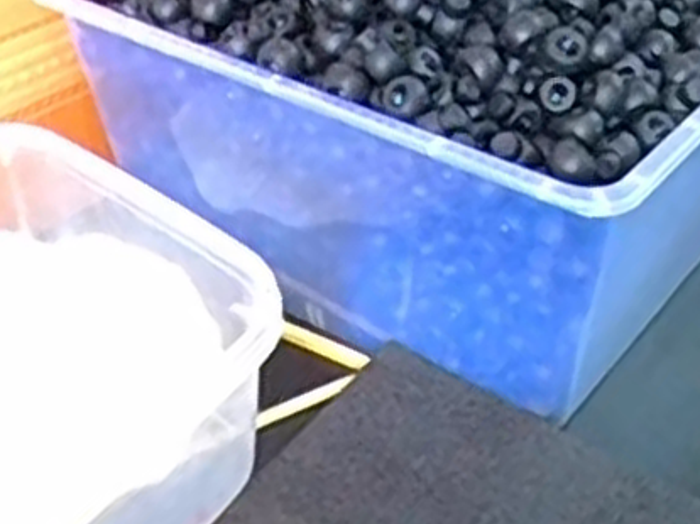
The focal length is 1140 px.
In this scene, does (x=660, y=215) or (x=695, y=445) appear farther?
(x=660, y=215)

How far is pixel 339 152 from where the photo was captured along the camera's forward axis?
0.453 m

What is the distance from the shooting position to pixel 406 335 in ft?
1.636

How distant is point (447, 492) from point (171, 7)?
232 mm

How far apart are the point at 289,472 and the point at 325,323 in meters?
0.096

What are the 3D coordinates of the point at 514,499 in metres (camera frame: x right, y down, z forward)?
(0.064, 0.093, 0.446)

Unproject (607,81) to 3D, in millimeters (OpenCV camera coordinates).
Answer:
(97, -68, 425)

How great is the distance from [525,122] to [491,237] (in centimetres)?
4.6

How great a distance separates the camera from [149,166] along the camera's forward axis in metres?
0.559

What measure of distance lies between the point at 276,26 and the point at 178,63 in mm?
46

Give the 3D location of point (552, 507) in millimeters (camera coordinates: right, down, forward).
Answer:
(78, 95, 442)

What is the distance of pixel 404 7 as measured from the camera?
0.453 m

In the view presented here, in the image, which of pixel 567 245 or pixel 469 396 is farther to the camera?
pixel 469 396

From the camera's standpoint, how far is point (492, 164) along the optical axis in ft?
1.297

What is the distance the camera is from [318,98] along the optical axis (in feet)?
1.408

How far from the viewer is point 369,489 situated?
453 mm

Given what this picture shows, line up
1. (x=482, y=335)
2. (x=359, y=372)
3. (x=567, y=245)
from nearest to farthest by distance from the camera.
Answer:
(x=567, y=245) → (x=482, y=335) → (x=359, y=372)

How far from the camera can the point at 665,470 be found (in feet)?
1.494

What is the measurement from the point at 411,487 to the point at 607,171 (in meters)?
0.147

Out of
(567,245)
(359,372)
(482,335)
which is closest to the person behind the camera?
(567,245)

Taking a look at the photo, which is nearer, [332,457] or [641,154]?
[641,154]

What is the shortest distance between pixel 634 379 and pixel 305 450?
14.6 cm

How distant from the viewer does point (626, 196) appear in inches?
14.97
